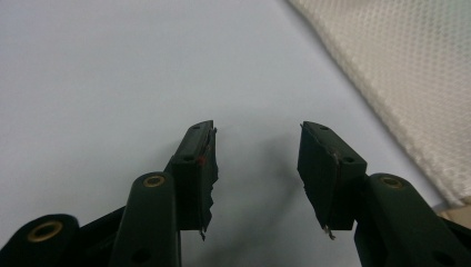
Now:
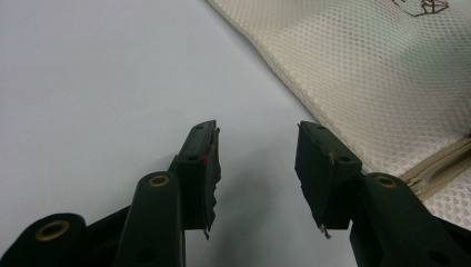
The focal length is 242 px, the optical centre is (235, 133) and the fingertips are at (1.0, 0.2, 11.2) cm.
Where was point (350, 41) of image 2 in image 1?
[430, 28]
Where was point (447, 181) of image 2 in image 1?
out of view
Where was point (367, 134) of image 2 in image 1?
[438, 137]
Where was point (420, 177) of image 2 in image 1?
out of view
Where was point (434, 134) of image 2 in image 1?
out of view
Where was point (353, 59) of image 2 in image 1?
[431, 50]
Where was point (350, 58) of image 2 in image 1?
[427, 48]
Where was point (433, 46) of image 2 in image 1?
out of view
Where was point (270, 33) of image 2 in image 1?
[334, 13]
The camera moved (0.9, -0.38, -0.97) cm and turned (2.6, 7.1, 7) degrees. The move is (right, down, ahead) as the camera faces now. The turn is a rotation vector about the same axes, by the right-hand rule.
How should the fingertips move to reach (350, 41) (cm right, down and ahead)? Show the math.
Same point in image 1: (430, 28)
Lens distortion: small
Corrected for the turn = (430, 28) rotated by (-2.6, -7.1, -7) degrees = (370, 30)
Shift in x = 370 - 350 = 20 px
Pixels from centre = 370 - 235 = 135 px
Depth = (focal length × move right - pixels from centre × move ahead) / shift = (242 × 0.9 - 135 × (-0.97)) / 20 = (217.8 - (-130.95)) / 20 = 348.75 / 20 = 17.4 cm
Right of the camera = (x - centre x) × depth / focal length = (350 - 235) × 17.4 / 242 = 8.3 cm
Down from the camera = (y - centre y) × depth / focal length = (41 - 133) × 17.4 / 242 = -6.6 cm
Offset = (right, down, depth) - fingertips = (8.3, -6.6, 17.4) - (1.0, 0.2, 11.2) = (7.3, -6.8, 6.2) cm
Is that point where the fingertips would close? no
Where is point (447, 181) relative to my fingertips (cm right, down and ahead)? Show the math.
Same point in image 1: out of view, so can't triangulate
Estimated depth ≈ 12.6 cm
Right of the camera = (x - centre x) × depth / focal length = (447 - 235) × 12.6 / 242 = 11.0 cm
Down from the camera = (y - centre y) × depth / focal length = (181 - 133) × 12.6 / 242 = 2.5 cm
Offset = (right, down, depth) - fingertips = (11.0, 2.5, 12.6) - (1.0, 0.2, 11.2) = (10.0, 2.3, 1.4) cm
Is that point where the fingertips would close? no
